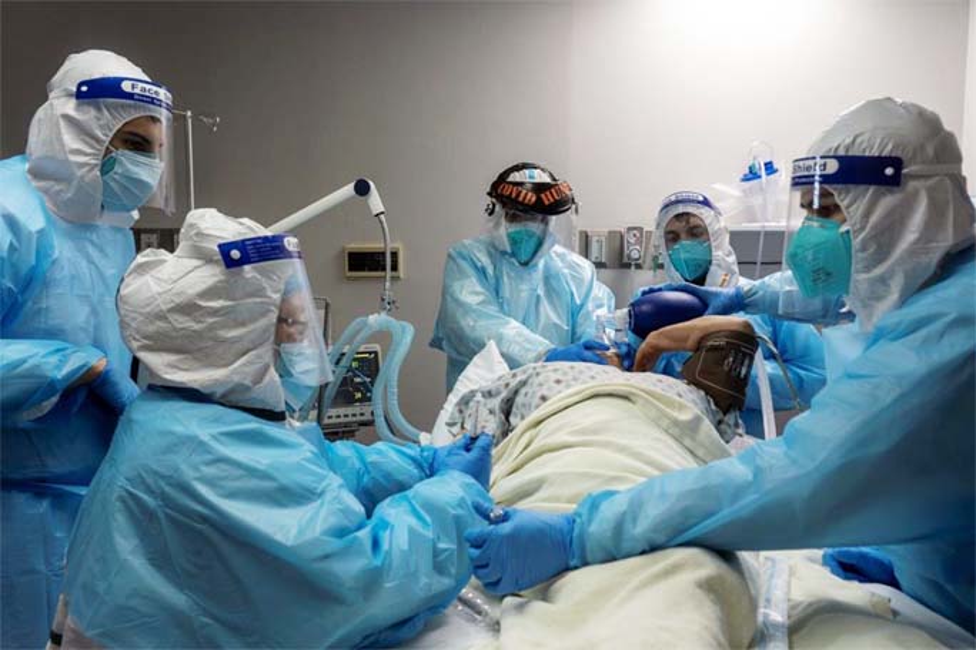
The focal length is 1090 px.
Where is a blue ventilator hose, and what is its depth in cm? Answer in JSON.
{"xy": [383, 379], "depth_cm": 240.3}
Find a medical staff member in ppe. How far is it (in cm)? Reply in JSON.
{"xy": [721, 267], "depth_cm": 253.9}
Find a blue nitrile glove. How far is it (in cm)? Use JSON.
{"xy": [520, 549], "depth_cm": 139.3}
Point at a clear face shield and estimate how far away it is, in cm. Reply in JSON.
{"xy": [290, 318], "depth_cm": 153.6}
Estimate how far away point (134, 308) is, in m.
1.427
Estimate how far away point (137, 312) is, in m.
1.425
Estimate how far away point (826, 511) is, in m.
1.283
